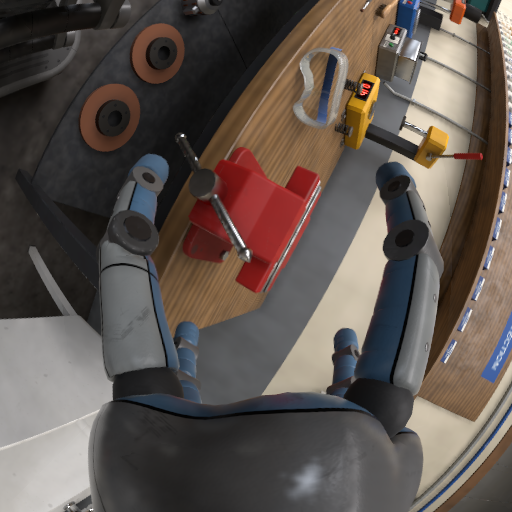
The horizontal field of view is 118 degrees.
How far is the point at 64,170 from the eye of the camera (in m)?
0.635

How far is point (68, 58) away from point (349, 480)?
0.904m

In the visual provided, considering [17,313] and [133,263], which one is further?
[17,313]

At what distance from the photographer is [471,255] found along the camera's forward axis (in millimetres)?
684

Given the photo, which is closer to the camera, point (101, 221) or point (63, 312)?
point (63, 312)

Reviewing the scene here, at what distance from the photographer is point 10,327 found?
37.3 centimetres

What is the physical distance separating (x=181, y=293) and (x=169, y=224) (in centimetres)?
11.7

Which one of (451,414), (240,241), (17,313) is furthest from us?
(17,313)

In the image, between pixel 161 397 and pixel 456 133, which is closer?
pixel 161 397

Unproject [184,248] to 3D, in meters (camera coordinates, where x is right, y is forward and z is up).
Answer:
(-0.094, 0.317, 0.010)

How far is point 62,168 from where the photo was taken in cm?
62.4

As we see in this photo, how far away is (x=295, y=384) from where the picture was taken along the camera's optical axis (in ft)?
3.051

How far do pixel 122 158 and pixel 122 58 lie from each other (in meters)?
0.395

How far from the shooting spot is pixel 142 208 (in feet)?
0.228

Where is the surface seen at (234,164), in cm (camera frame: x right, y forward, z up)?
(-2.2, 24.3, 9.4)

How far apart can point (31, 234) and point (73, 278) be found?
38.5cm

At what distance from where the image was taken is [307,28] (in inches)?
11.71

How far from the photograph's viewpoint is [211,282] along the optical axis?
46.1cm

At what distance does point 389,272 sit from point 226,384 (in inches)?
44.17

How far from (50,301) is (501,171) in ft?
7.043

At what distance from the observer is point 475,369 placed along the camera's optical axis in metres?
0.696

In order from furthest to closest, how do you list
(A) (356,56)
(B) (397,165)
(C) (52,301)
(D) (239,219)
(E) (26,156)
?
(C) (52,301) > (E) (26,156) > (A) (356,56) > (D) (239,219) > (B) (397,165)

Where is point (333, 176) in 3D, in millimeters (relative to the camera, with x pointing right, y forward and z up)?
(325, 975, 333)
